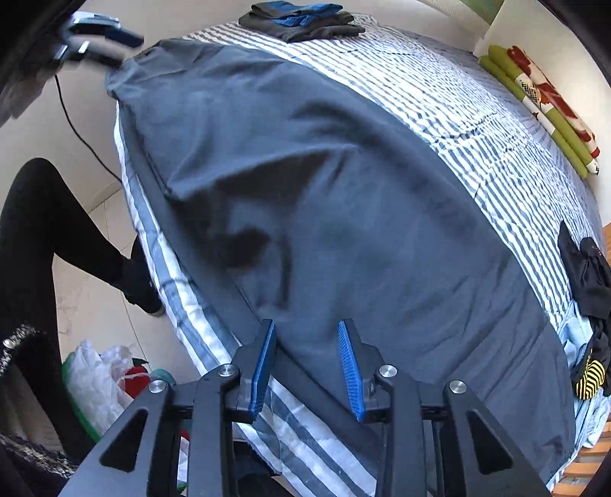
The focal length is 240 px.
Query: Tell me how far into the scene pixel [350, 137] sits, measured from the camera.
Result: 0.174 m
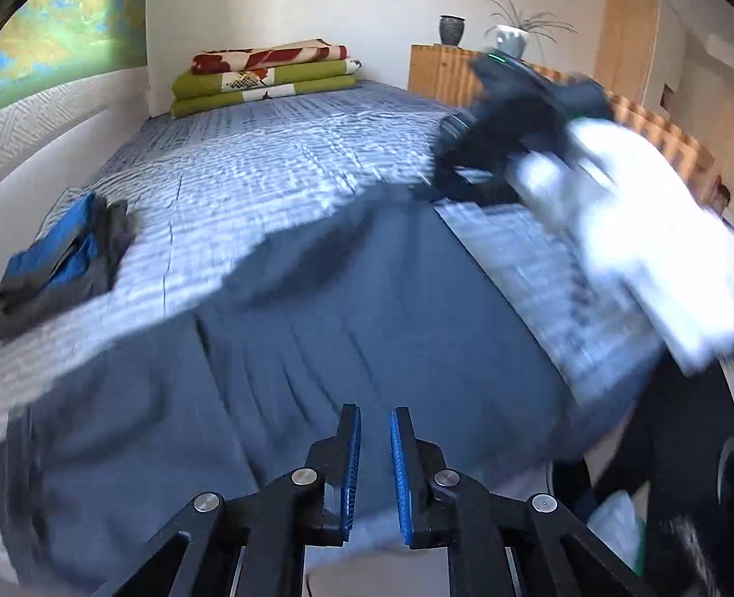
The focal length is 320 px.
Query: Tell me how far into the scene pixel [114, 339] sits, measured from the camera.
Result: 0.268 m
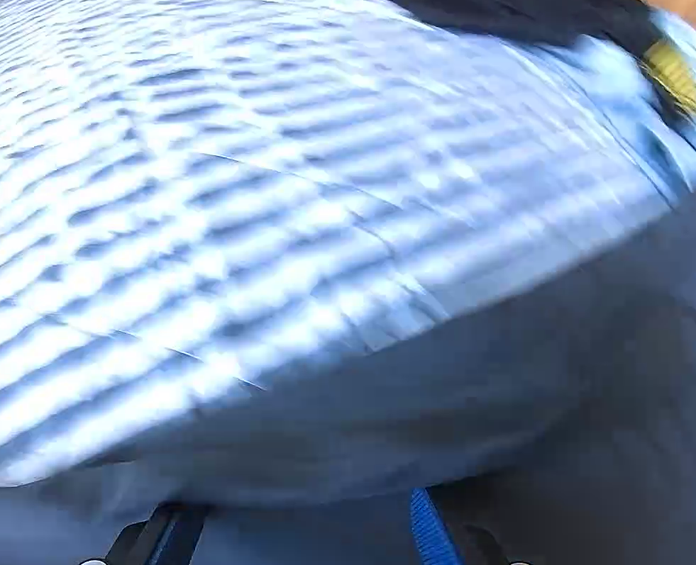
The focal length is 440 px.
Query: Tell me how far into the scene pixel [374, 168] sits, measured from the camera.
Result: 0.181 m
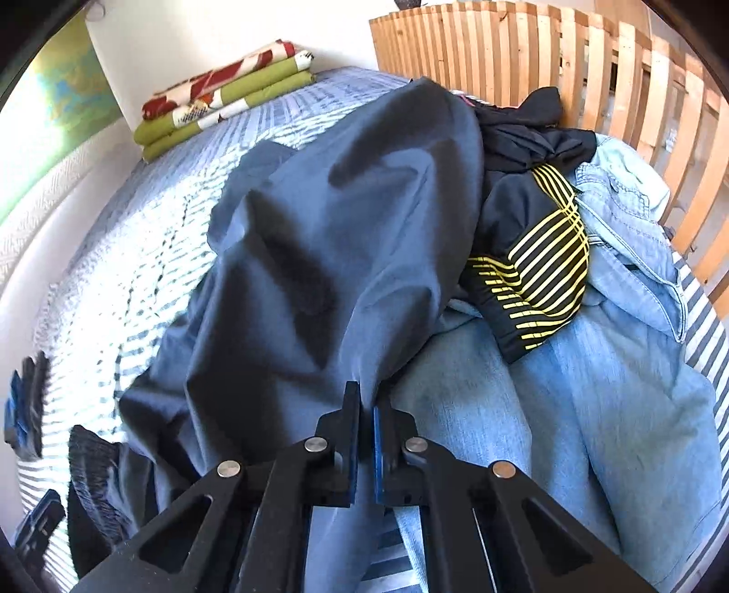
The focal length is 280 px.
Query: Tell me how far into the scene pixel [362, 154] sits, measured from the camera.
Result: 0.170 m
